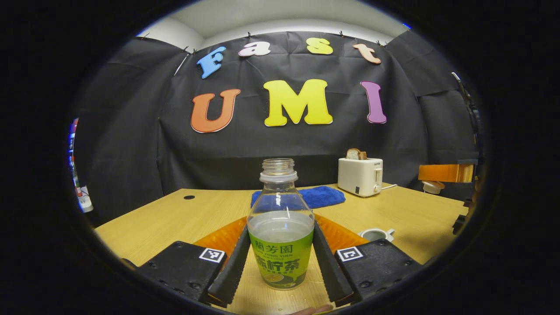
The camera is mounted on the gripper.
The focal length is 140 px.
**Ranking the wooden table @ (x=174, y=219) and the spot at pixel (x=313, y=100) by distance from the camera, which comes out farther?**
the spot at pixel (x=313, y=100)

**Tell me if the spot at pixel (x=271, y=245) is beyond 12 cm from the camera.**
nope

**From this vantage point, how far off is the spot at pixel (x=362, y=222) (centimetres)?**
26.9 cm

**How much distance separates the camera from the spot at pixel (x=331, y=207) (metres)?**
0.397 m

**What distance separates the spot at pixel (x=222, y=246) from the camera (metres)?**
0.077 m

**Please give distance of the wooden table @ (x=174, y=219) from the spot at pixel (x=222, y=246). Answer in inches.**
13.5 in

